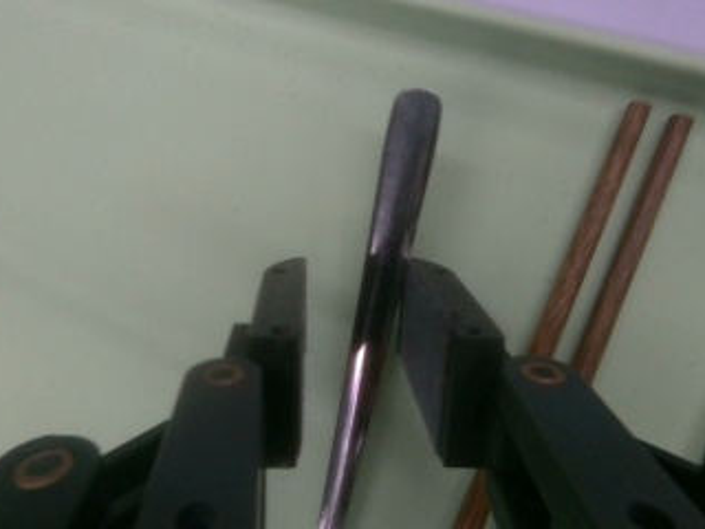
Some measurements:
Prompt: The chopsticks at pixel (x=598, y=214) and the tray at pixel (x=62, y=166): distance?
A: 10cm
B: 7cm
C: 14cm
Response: C

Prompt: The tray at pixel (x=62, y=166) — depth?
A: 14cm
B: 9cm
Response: A

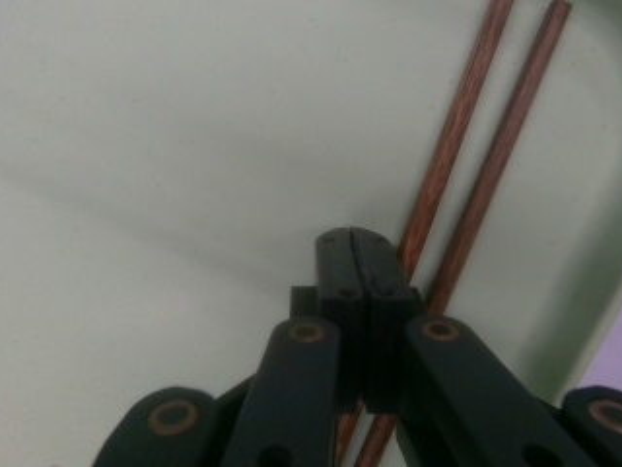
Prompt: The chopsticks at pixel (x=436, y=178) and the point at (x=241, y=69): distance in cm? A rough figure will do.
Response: 5cm.

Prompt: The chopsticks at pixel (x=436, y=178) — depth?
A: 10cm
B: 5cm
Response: A

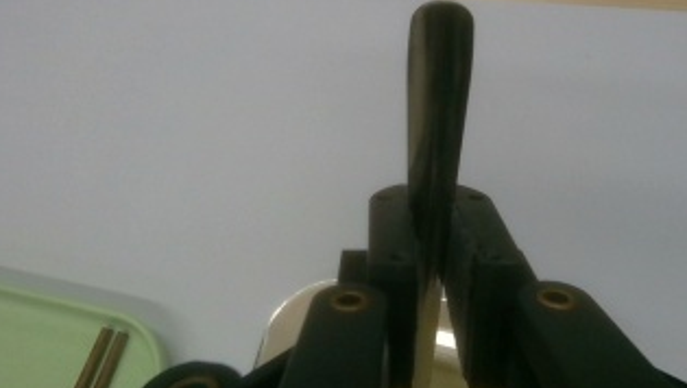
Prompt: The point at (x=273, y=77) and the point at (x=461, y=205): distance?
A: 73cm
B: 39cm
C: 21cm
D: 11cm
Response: C

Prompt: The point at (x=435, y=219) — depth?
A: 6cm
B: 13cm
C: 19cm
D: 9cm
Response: D

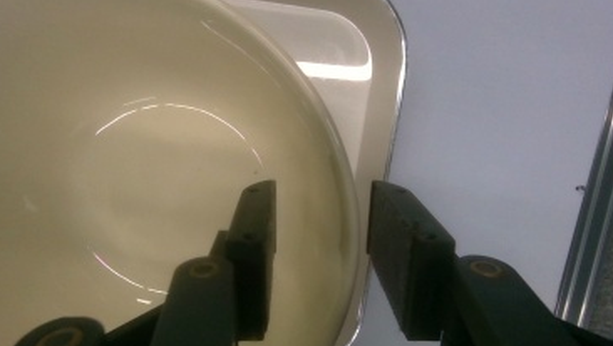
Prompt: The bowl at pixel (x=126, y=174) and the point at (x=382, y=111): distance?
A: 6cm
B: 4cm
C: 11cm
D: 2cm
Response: C

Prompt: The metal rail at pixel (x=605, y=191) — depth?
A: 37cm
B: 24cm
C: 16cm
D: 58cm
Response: C

